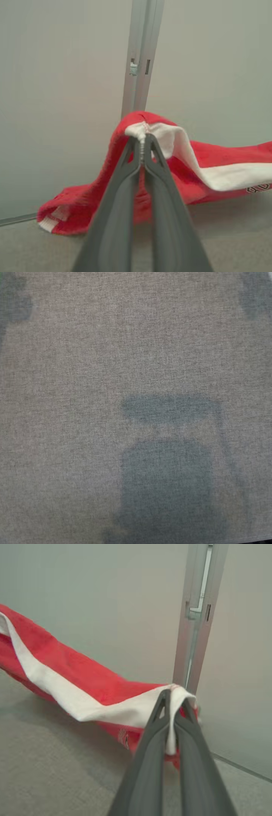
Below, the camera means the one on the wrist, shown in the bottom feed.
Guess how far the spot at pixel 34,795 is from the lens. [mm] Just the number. 197
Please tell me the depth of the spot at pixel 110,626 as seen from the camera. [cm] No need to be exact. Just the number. 50
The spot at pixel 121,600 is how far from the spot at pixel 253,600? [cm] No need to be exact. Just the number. 29
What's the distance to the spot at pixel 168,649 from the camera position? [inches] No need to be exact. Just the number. 17
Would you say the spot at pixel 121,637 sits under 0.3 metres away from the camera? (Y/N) N
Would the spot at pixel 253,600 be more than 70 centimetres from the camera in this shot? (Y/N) N
